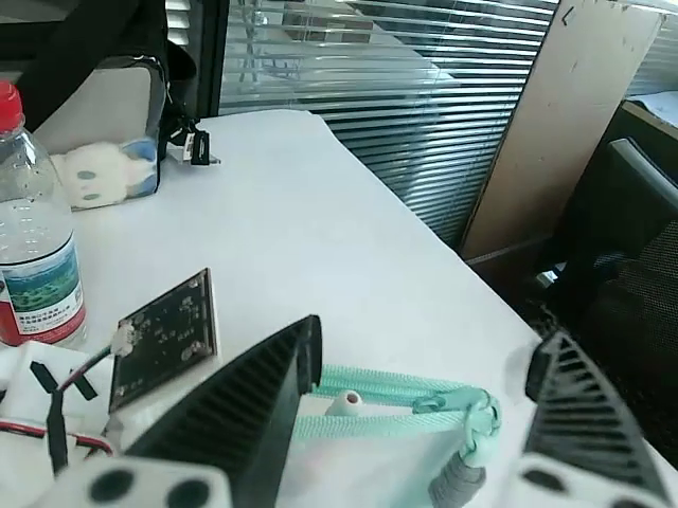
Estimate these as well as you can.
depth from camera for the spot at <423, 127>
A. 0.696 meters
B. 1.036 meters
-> B.
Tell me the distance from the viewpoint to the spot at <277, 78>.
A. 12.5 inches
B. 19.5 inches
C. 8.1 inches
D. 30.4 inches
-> D.
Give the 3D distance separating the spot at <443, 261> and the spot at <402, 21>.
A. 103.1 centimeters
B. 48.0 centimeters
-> B.
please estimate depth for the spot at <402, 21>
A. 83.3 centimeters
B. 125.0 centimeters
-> A.
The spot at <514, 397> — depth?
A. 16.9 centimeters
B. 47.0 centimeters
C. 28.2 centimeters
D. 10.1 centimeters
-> B.
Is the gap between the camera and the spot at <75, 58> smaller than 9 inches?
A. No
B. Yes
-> A.
